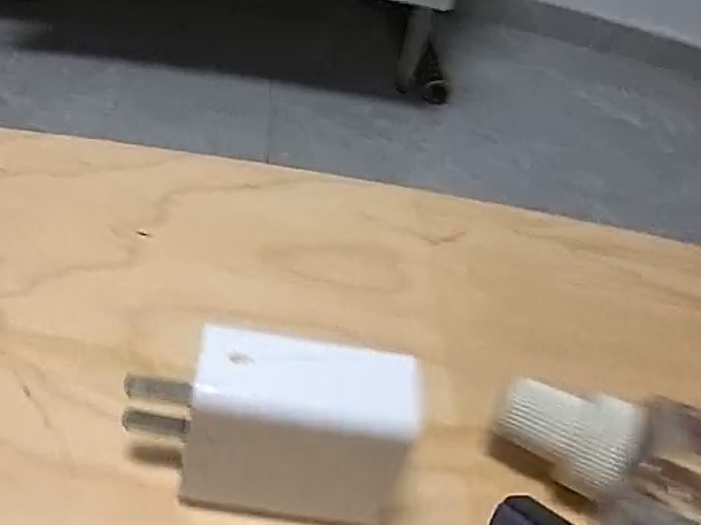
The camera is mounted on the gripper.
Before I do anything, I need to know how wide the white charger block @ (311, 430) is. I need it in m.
~0.042 meters

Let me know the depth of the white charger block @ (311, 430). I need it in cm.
~15.8 centimeters

